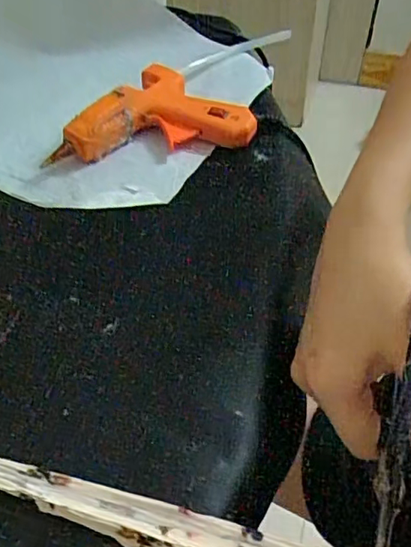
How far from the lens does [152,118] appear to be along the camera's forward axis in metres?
0.430

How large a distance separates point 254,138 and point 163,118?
74 millimetres

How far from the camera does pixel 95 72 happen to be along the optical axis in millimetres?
490

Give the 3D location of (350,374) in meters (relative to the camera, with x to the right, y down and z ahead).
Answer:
(0.068, 0.047, 0.252)

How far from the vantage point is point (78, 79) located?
0.481 metres

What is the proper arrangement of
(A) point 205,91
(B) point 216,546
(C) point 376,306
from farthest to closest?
(A) point 205,91 → (C) point 376,306 → (B) point 216,546

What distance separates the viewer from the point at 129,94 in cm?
43.1

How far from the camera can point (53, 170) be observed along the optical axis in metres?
0.405

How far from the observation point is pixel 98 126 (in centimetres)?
40.4

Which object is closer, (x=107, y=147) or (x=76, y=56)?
(x=107, y=147)

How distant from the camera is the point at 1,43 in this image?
1.565 ft

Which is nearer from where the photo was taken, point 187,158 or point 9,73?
point 187,158

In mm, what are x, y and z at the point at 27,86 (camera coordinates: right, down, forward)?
(-157, -164, 473)

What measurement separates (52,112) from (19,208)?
0.117 m

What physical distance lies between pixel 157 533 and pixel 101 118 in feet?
0.971

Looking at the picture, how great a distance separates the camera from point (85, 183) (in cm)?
40.1

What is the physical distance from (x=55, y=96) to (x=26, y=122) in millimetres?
36

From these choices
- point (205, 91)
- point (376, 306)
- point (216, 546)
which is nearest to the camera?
point (216, 546)

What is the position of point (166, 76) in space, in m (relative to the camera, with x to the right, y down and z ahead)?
(-0.033, -0.162, 0.446)

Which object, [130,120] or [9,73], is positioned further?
[9,73]

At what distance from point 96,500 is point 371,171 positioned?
0.711 feet

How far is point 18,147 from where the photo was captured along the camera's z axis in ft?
1.418

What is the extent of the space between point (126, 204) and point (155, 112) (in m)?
0.095
